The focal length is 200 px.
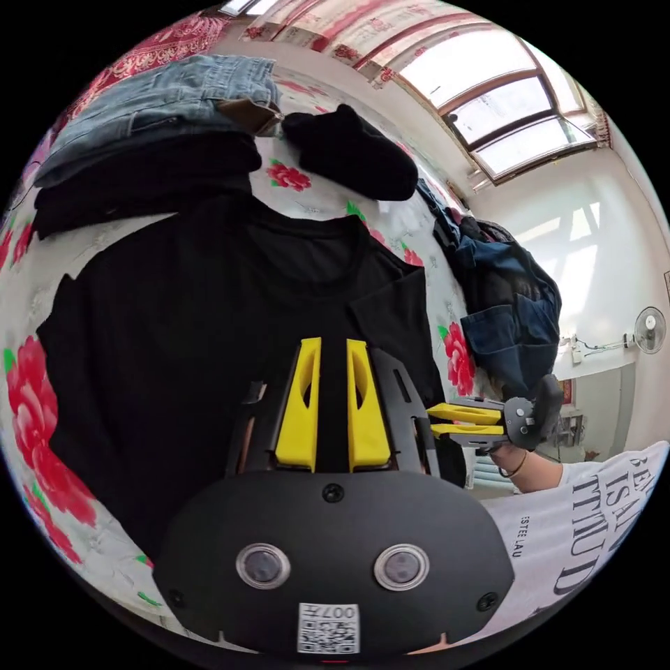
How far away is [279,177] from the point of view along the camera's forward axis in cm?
28.5

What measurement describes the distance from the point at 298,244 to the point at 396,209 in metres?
0.42

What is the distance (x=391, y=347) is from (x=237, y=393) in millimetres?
241

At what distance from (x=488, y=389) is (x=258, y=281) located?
2.770ft

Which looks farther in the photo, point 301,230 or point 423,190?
point 423,190

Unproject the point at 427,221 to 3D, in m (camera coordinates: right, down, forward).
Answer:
(0.354, -0.472, 0.642)

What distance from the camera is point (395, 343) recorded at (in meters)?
0.33

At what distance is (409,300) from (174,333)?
0.38m

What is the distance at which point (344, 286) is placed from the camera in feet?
0.99

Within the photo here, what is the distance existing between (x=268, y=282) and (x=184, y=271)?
4.03 inches

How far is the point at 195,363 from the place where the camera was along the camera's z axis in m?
0.17

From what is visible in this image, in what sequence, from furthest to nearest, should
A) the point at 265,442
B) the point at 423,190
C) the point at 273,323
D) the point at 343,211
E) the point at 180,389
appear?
1. the point at 423,190
2. the point at 343,211
3. the point at 273,323
4. the point at 180,389
5. the point at 265,442

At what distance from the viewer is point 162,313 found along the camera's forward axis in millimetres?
149

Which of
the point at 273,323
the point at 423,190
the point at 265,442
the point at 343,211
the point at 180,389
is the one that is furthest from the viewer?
the point at 423,190

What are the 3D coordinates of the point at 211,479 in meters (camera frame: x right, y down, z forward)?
(-0.125, 0.137, 0.141)

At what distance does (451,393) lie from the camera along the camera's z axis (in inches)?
16.96

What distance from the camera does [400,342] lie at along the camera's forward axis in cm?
33.7

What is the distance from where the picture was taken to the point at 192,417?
0.497ft

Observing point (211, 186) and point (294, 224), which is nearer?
point (211, 186)

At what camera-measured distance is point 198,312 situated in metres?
0.17

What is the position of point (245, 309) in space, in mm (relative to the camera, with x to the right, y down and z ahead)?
(-106, -37, 209)

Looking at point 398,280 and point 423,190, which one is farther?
point 423,190

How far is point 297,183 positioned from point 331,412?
413mm
